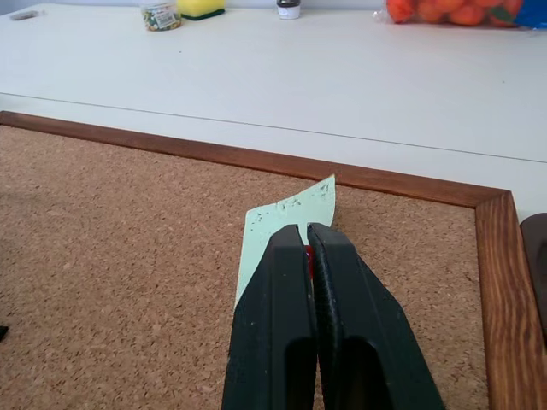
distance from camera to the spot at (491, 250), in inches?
~6in.
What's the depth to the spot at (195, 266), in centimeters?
~15cm.
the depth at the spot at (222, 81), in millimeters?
~346mm.
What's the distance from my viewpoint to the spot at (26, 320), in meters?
~0.14m.
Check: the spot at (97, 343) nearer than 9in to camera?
Yes.
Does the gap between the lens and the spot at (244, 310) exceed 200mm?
No.
